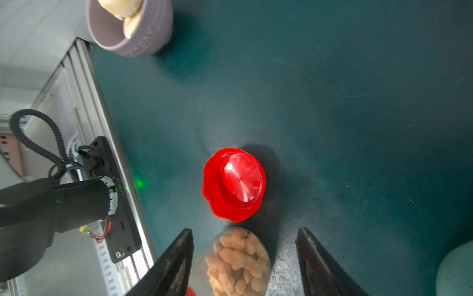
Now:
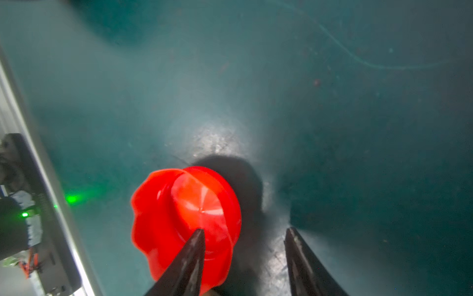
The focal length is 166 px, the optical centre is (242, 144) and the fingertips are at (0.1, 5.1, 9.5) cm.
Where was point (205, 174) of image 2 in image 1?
[246, 153]
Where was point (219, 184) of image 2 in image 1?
[253, 159]
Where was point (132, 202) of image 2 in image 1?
[203, 169]
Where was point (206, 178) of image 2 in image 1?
[246, 155]
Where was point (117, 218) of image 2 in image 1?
[177, 191]
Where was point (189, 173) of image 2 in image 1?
[237, 151]
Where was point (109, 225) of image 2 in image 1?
[170, 196]
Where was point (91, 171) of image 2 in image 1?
[160, 160]
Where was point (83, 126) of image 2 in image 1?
[155, 130]
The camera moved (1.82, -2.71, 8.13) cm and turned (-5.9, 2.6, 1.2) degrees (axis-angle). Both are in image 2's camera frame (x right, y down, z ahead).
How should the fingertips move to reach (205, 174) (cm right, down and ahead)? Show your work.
Same point in image 1: (246, 153)
Lens distortion: small
With the camera's turn undone = (246, 153) rotated by (5.9, -2.6, -1.2) degrees = (238, 136)
Disparity in y = 136 - 174 = -38 px
Pixels from centre = 136 - 144 = -8 px
Depth = (focal length * move down - pixels from centre * move ahead) / disparity = (166 * (-2.71) - (-8) * 8.13) / (-38) = (-449.86 - (-65.04)) / (-38) = -384.82 / (-38) = 10.1 cm
Right of the camera = (x - centre x) * depth / focal length = (205 - 242) * 10.1 / 166 = -2.3 cm
Down from the camera = (y - centre y) * depth / focal length = (174 - 144) * 10.1 / 166 = 1.8 cm
Offset = (right, down, depth) - fingertips = (-2.3, 1.8, 10.1) - (0.1, 5.1, 9.5) = (-2.4, -3.3, 0.6) cm
Between the fingers? no
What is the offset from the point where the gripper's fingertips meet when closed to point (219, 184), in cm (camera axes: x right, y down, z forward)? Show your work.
Same point in image 1: (253, 159)
Lens distortion: small
With the camera's turn undone = (253, 159) rotated by (5.9, -2.6, -1.2) degrees = (246, 142)
Disparity in y = 142 - 184 = -42 px
Pixels from centre = 142 - 144 = -2 px
Depth = (focal length * move down - pixels from centre * move ahead) / disparity = (166 * (-2.71) - (-2) * 8.13) / (-42) = (-449.86 - (-16.26)) / (-42) = -433.6 / (-42) = 10.3 cm
Right of the camera ~ -1.4 cm
Down from the camera ~ 2.3 cm
Offset = (right, down, depth) - fingertips = (-1.4, 2.3, 10.3) - (0.1, 5.1, 9.5) = (-1.5, -2.8, 0.8) cm
Between the fingers? no
